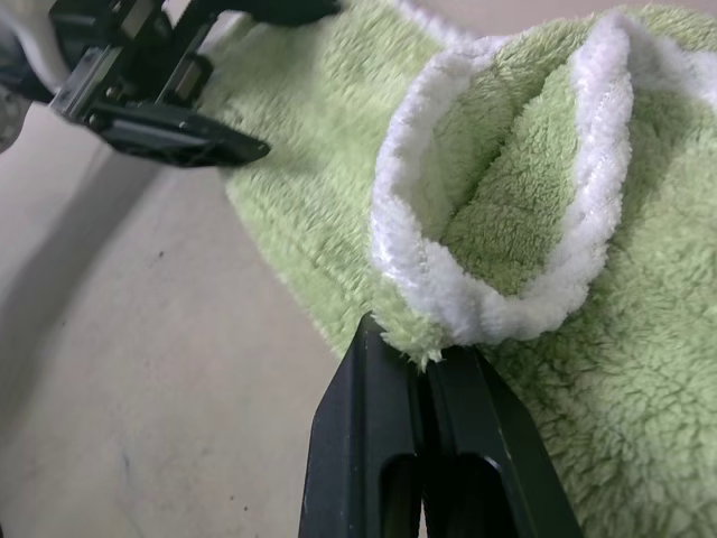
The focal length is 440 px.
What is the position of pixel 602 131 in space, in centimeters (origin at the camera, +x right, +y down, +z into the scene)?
(4.7, -2.6, 8.3)

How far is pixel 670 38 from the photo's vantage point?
0.330ft

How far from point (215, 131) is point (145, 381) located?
0.112 m

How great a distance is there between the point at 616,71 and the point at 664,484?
2.90 inches

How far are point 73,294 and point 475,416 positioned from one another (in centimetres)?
25.3

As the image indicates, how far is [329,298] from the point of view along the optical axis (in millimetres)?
121

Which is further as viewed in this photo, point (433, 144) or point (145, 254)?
point (145, 254)

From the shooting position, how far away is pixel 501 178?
9.8 centimetres

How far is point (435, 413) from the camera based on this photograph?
63 millimetres

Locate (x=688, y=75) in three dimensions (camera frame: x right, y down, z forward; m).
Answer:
(0.075, -0.044, 0.099)

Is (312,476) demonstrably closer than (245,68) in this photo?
Yes

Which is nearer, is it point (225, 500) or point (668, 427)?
point (668, 427)

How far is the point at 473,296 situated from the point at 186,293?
6.56 inches

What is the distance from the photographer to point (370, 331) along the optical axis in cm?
7.1

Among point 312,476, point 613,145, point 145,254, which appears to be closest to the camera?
point 312,476

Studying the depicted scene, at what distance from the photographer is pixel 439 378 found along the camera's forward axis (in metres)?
0.064

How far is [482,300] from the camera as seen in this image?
2.54 inches

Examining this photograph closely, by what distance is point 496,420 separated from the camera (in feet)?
0.202

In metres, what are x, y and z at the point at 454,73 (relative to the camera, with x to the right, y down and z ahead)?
(0.021, -0.042, 0.094)

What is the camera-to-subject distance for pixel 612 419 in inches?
2.94

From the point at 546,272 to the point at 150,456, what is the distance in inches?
6.59

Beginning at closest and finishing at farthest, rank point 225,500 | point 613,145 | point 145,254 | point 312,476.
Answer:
point 312,476
point 613,145
point 225,500
point 145,254
